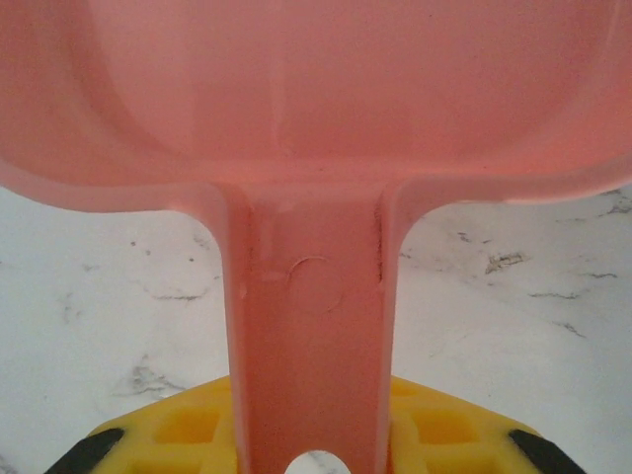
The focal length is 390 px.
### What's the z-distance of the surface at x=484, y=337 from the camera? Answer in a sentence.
The image puts the surface at x=484, y=337 at a depth of 14.0 cm.

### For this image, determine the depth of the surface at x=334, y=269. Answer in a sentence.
The surface at x=334, y=269 has a depth from the camera of 6.2 cm.

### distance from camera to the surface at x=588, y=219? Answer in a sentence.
The camera sees the surface at x=588, y=219 at a depth of 13.2 cm.

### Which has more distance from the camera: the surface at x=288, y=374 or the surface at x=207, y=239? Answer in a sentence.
When the surface at x=207, y=239 and the surface at x=288, y=374 are compared by camera distance, the farther is the surface at x=207, y=239.

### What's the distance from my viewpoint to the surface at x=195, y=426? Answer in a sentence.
The depth of the surface at x=195, y=426 is 6.9 cm.

